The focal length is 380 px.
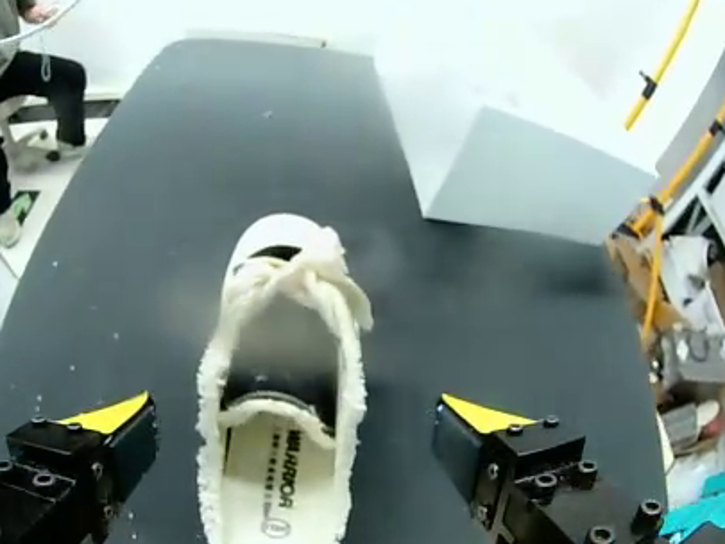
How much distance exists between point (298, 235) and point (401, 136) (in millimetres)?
262

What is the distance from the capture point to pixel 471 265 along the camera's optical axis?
0.369 m

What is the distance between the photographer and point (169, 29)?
45.57 inches

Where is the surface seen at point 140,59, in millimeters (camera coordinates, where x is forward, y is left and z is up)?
(1239, 919, 936)

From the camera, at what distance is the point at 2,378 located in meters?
0.181

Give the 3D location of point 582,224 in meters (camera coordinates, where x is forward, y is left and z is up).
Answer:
(0.419, -0.282, 0.058)

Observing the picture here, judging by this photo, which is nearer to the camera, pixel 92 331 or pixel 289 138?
pixel 92 331

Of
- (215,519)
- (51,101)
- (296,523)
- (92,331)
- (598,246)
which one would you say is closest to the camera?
(215,519)

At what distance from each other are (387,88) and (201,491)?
53.6 centimetres

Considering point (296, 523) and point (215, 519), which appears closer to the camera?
point (215, 519)

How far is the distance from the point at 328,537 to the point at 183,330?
0.584ft

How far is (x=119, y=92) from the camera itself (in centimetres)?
132.6

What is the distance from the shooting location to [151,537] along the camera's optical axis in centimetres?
16.7

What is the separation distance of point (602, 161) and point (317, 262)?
12.82 inches

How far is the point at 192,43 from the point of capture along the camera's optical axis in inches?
20.57

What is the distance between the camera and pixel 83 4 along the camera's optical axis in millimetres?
934

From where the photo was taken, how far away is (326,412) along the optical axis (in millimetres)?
186

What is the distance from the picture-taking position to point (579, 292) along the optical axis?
0.398 meters

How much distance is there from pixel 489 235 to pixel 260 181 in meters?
0.252

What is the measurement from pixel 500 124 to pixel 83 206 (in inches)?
15.44

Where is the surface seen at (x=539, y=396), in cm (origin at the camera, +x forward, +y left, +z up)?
(30.6, -16.6, -11.1)

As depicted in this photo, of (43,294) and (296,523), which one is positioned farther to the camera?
(43,294)

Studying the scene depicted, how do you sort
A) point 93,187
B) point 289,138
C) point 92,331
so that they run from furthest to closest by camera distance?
point 289,138, point 93,187, point 92,331
